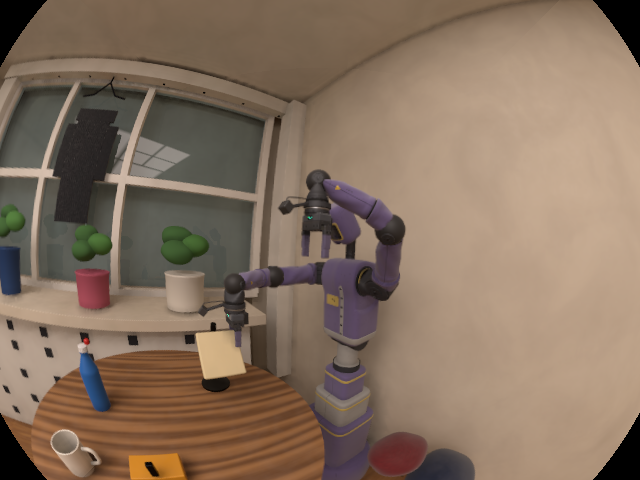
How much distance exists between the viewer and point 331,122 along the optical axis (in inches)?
56.74

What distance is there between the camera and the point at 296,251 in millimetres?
1662

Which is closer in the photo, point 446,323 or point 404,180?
point 446,323

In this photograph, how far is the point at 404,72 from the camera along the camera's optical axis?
95.1 cm

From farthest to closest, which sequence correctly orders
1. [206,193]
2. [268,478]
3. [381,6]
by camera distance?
[206,193] → [381,6] → [268,478]

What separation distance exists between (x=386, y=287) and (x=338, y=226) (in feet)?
0.875

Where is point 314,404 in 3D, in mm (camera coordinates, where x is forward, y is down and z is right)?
(875, 816, -27)

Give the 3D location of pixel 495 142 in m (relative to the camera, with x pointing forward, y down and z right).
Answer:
(0.623, -0.394, 0.710)

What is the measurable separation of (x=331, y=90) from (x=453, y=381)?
202.5 cm

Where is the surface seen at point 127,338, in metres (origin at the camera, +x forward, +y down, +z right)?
(0.732, 0.505, -0.986)

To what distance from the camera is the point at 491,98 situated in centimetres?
60.2

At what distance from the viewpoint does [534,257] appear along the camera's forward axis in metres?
0.510

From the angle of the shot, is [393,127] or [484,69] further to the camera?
[393,127]

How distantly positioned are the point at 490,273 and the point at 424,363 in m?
0.494

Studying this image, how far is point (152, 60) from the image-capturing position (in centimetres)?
92.0

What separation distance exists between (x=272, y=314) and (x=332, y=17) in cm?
211.5

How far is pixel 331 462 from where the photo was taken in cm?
67.1

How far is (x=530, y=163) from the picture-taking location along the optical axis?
0.514m

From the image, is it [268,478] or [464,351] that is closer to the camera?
[268,478]

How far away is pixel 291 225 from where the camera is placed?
165.4 cm

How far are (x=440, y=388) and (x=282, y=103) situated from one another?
2.318 meters

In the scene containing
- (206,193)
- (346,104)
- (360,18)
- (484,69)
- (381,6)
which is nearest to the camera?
(484,69)

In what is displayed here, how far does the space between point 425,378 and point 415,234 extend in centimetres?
67.9
